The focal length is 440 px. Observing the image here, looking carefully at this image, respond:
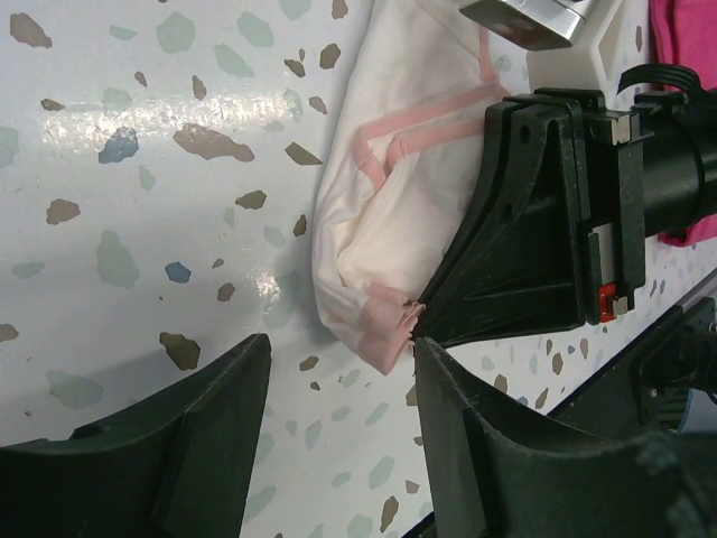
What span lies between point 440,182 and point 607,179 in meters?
0.075

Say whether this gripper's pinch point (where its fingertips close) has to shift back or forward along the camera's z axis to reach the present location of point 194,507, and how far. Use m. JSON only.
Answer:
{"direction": "back", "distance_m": 0.067}

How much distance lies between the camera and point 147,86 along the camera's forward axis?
0.155 metres

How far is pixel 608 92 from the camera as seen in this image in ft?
0.555

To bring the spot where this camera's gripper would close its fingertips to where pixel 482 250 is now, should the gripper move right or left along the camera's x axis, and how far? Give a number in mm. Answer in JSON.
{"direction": "right", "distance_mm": 60}

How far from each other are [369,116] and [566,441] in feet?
0.565

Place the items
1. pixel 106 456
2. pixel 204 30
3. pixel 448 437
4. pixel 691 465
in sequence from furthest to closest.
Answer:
pixel 204 30 > pixel 448 437 > pixel 106 456 > pixel 691 465

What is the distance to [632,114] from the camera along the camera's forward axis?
15.3cm

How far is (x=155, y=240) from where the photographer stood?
16.2 cm

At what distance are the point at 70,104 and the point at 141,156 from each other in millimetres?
26

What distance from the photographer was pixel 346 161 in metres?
0.201

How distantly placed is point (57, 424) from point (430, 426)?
12.9 cm

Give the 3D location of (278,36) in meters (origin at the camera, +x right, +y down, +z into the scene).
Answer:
(-0.037, -0.099, 0.182)

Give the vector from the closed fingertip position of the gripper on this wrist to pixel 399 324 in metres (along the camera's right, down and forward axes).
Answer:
(0.023, -0.002, 0.043)

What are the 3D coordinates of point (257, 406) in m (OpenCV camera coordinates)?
(-0.032, 0.040, 0.129)

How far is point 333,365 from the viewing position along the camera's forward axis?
21.5 centimetres

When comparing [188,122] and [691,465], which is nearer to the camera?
[691,465]

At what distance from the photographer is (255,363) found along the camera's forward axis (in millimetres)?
127

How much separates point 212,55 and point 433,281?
0.138m

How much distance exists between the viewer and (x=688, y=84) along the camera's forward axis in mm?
189

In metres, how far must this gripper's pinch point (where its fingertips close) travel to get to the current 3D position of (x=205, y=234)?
0.072

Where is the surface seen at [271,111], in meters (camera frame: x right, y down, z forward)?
(-0.040, -0.068, 0.183)

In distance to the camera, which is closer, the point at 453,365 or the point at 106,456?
the point at 106,456

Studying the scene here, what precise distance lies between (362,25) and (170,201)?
0.122 metres

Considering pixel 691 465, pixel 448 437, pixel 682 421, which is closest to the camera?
pixel 691 465

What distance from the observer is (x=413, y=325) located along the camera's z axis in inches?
8.23

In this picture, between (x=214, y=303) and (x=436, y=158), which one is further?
(x=436, y=158)
